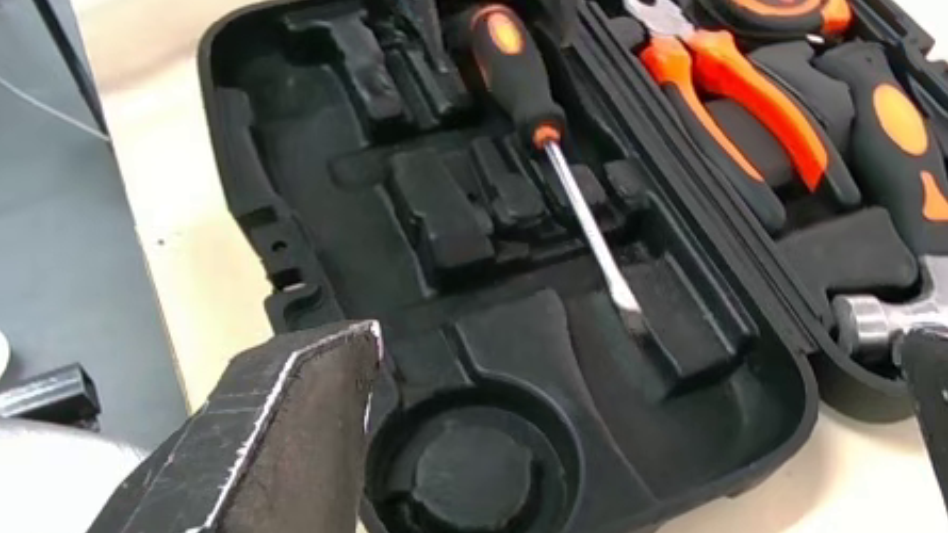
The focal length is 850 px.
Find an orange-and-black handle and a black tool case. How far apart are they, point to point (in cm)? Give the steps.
Orange-and-black handle: at (900, 167), depth ≈ 31.3 cm
Black tool case: at (540, 433), depth ≈ 24.5 cm
Difference in the image plane ≈ 15.6 cm
Depth difference = 31.3 − 24.5 = 6.8 cm
Straight-line distance = √(difference in the image plane² + depth difference²) = √(15.6² + 6.8²) = 17.0 cm
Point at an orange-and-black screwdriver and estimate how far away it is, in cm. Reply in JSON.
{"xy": [512, 67], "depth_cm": 31.9}
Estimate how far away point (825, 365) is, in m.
0.263
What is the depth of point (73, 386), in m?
0.840
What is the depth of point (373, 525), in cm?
21.9
